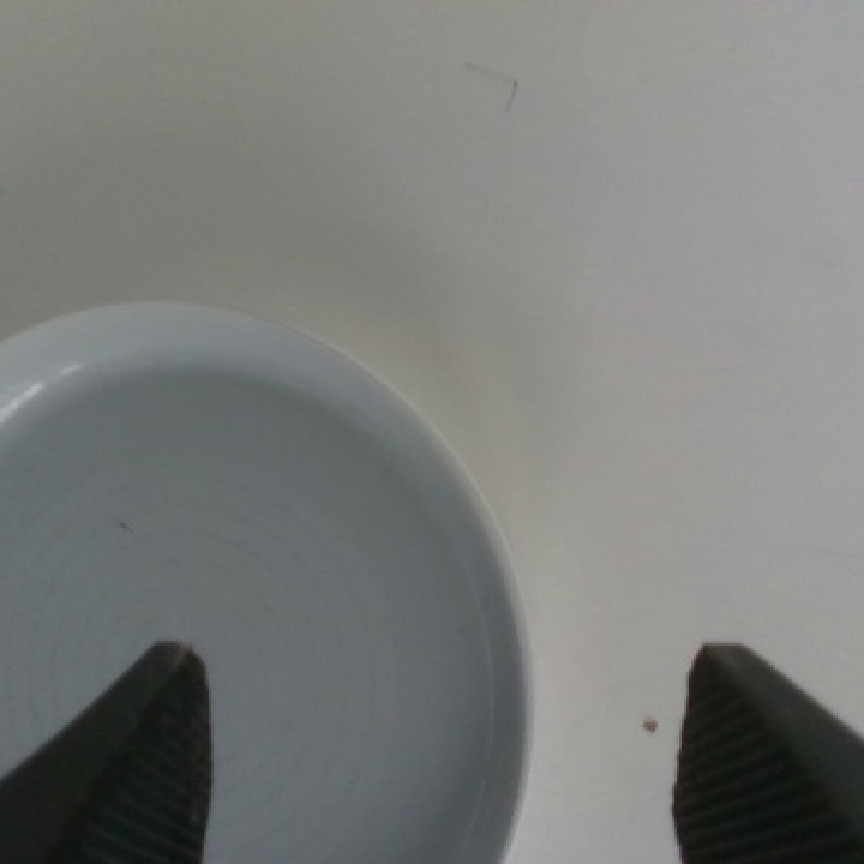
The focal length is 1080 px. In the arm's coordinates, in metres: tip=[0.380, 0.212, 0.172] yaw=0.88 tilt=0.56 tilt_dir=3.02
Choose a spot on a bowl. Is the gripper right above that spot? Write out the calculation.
Bowl: at (186, 598)
Where the gripper would land: (615, 626)
Offset right in the picture: about -0.103 m
Offset up in the picture: about 0.006 m
Picture right, in the arm's axes = (cos(yaw), sin(yaw)) = (cos(0.88), sin(0.88)) = (0.637, 0.771)
Picture up, in the arm's axes = (-sin(yaw), cos(yaw)) = (-0.771, 0.637)
Move = offset right * picture right + offset up * picture up = -0.103 * (0.637, 0.771) + 0.006 * (-0.771, 0.637) = (-0.070, -0.076) m
Target = tip + move = (0.380, 0.212) + (-0.070, -0.076) = (0.310, 0.136) m
Length of the move = sqrt((-0.070)^2 + (-0.076)^2) = 0.103 m
Lined up (within 0.02 m)? 0.103 >= 0.02, so no
